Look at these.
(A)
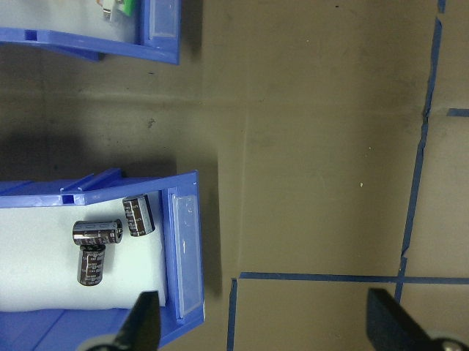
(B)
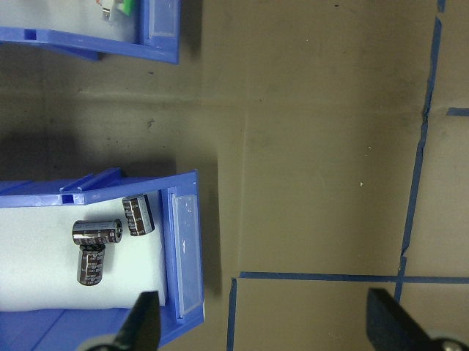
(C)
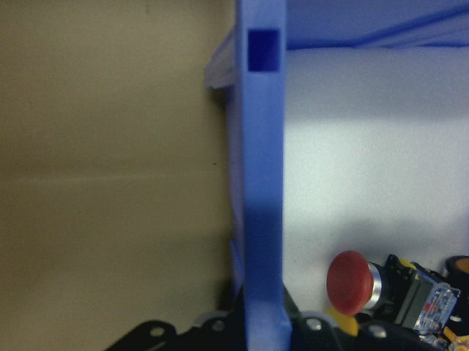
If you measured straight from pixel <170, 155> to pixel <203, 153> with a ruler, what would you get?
2.0 centimeters
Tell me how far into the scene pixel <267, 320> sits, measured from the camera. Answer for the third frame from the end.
50.1 centimeters
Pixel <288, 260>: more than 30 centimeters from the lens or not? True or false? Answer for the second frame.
true
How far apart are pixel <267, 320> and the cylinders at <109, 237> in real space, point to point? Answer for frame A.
25.9 centimeters
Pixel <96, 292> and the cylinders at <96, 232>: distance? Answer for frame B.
9.6 centimeters
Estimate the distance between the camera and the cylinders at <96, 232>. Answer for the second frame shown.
40.6 centimeters
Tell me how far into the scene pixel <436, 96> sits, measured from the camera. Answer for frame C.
24.1 centimeters
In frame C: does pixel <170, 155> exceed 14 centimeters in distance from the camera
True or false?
true
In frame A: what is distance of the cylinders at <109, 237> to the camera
41.1 centimeters
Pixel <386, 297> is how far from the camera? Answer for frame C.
22.4 centimeters
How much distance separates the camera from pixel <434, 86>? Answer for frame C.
23.9 centimeters
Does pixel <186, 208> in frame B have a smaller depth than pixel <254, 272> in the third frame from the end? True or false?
true
